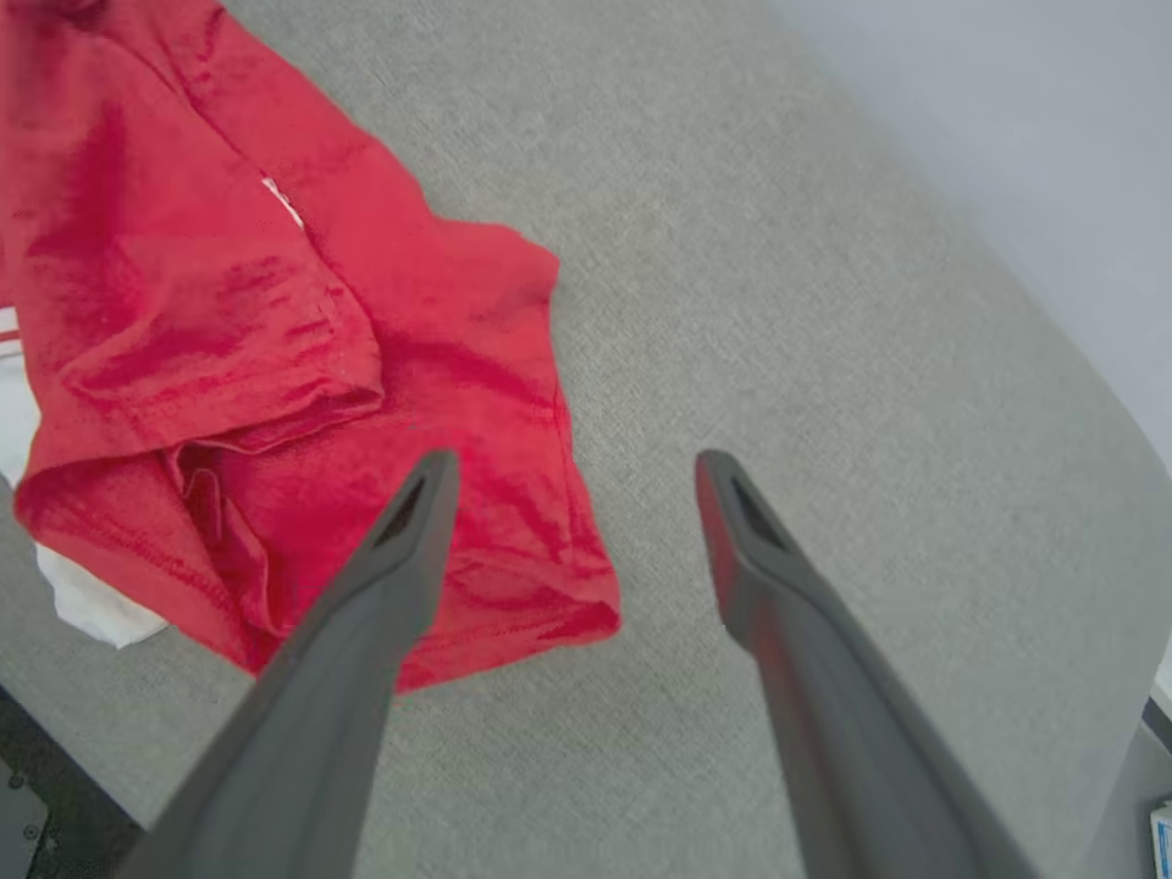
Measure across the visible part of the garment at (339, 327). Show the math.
True size ≈ 18.3 cm
Opposite edges: (23, 363), (547, 305)
Apparent size = √((547 - 23)² + (363 - 305)²) = 527 px
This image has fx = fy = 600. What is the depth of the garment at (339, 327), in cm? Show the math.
Depth = focal length × true size / apparent size = 600 × 18.3 / 527 = 20.8 cm
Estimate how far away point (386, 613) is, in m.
0.08
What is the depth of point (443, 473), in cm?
10.2
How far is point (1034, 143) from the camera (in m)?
0.44
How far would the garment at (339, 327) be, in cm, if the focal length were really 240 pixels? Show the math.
Depth = focal length × true size / apparent size = 240 × 18.3 / 527 = 8.3 cm
